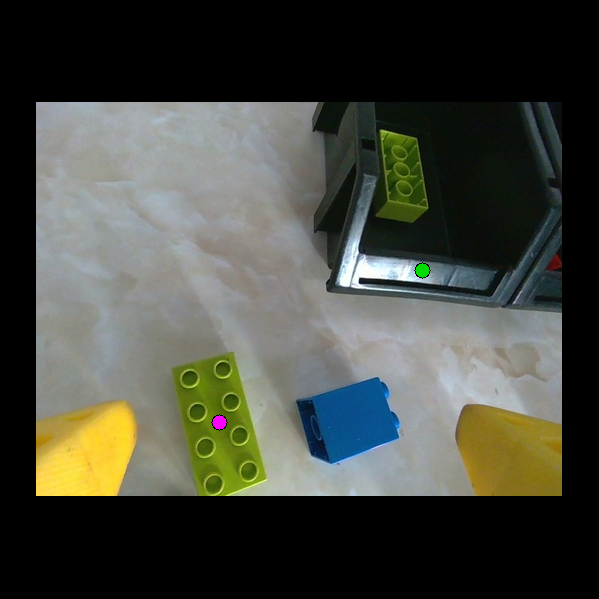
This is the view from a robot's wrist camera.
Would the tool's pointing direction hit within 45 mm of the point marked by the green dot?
no

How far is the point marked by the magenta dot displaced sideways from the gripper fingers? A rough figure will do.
left by 36 mm

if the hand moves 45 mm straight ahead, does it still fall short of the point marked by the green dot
yes

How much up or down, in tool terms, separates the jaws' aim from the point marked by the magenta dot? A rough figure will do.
down by 46 mm

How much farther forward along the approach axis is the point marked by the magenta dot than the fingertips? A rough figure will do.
~42 mm

